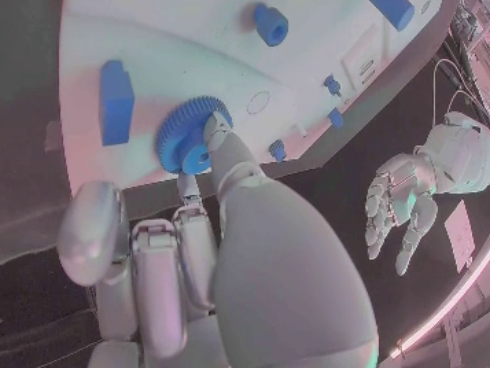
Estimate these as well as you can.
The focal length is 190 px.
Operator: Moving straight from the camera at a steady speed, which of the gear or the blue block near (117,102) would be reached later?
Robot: the gear
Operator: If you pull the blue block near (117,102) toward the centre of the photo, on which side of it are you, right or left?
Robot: right
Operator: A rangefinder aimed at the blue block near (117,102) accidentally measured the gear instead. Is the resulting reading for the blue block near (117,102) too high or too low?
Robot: too high
